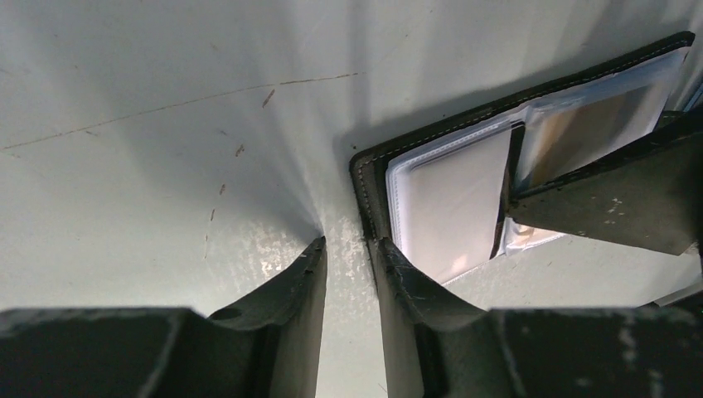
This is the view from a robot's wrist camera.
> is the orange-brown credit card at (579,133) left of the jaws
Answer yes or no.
No
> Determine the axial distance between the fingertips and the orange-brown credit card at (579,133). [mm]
Around 37 millimeters to go.
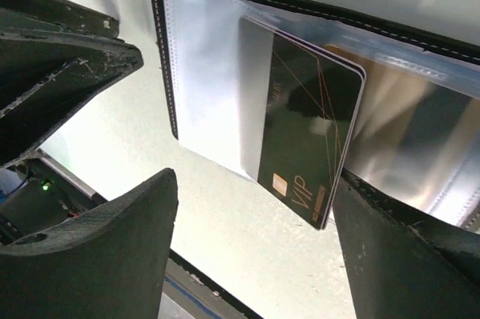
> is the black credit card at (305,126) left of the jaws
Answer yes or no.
No
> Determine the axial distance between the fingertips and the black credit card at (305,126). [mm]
Around 7 millimeters to go.
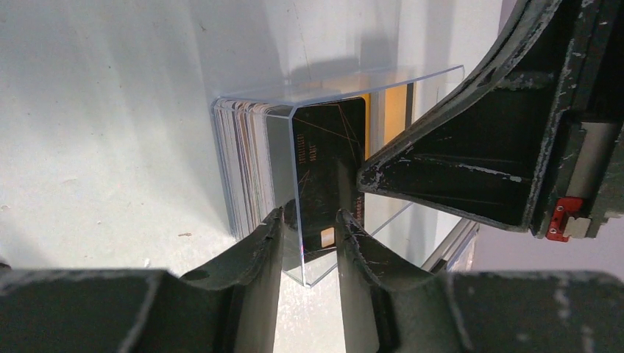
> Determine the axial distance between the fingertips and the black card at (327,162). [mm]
Around 27 millimeters to go.
